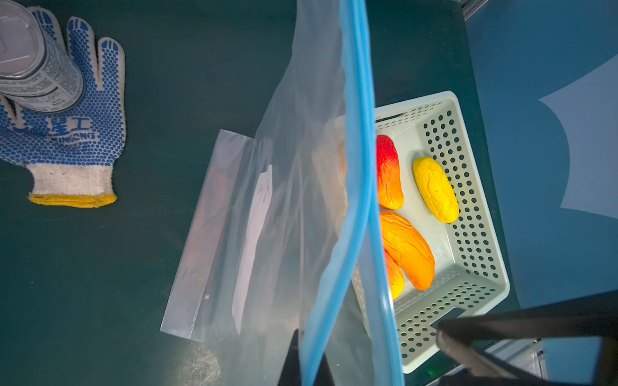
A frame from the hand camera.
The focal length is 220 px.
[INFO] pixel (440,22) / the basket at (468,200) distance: 360 mm
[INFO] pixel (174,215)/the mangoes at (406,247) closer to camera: pixel (174,215)
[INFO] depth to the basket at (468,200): 362 mm
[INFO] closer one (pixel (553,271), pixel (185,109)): pixel (185,109)
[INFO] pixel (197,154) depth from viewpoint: 295 mm
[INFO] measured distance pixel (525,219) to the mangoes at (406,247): 350 mm
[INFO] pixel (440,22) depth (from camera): 450 mm
